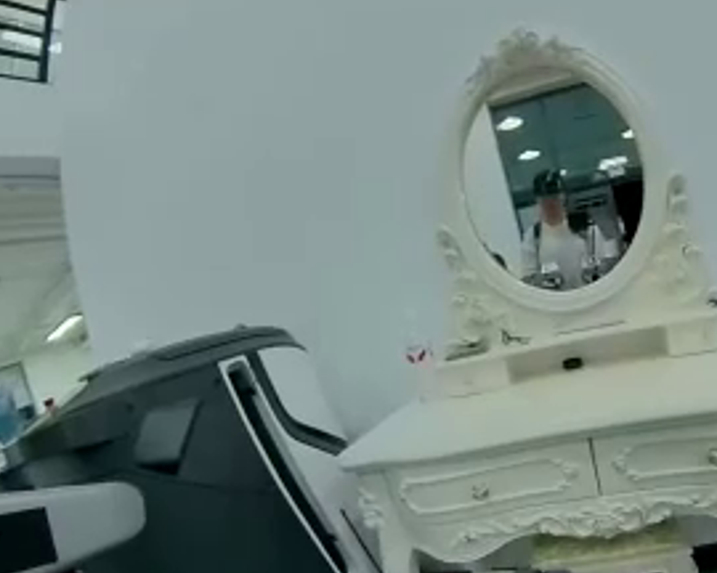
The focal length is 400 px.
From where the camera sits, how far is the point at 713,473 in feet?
1.306

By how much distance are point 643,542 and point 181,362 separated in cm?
99.0

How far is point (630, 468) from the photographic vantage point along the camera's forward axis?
488 mm

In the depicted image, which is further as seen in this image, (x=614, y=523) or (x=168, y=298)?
(x=168, y=298)

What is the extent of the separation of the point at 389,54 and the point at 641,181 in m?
0.749

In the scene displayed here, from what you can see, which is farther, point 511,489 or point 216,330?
point 216,330

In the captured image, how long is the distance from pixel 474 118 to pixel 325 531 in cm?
106.8

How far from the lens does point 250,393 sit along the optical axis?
87.5cm

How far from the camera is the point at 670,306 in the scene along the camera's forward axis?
0.727 metres

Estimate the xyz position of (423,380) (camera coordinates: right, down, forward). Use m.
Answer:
(0.151, 0.229, 0.976)

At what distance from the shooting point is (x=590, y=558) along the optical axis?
588mm

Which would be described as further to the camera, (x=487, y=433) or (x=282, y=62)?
(x=282, y=62)

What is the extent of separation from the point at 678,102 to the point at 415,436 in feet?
3.206

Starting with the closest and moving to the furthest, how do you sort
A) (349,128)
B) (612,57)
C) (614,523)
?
(614,523)
(612,57)
(349,128)

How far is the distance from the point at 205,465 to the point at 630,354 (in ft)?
2.986

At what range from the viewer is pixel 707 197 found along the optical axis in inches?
27.62

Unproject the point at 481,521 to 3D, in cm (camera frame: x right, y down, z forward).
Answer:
(19.2, 41.5, 61.1)

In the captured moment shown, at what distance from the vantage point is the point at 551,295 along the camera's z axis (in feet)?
2.943

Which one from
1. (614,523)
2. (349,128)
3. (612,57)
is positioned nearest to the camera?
(614,523)

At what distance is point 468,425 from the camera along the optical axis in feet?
2.298

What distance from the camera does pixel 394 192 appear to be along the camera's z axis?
1104 mm

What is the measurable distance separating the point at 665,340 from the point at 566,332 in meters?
0.239

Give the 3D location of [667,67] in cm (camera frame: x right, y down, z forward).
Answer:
(66.3, -58.1, 74.4)
